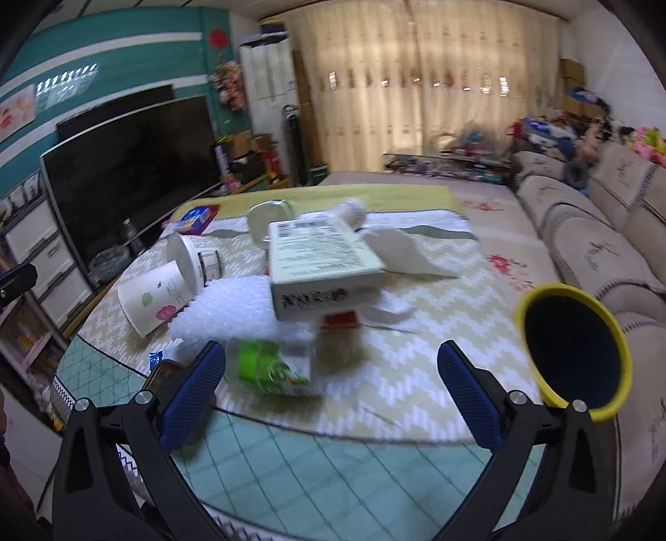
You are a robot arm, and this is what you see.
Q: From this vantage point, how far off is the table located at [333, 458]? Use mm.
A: ~142 mm
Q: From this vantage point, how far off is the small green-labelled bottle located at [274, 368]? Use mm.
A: ~163 mm
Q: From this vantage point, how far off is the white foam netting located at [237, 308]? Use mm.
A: ~188 mm
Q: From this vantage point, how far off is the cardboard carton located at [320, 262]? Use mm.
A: ~168 mm
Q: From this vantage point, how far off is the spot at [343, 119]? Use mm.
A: ~2539 mm
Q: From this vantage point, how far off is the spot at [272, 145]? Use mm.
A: ~2304 mm
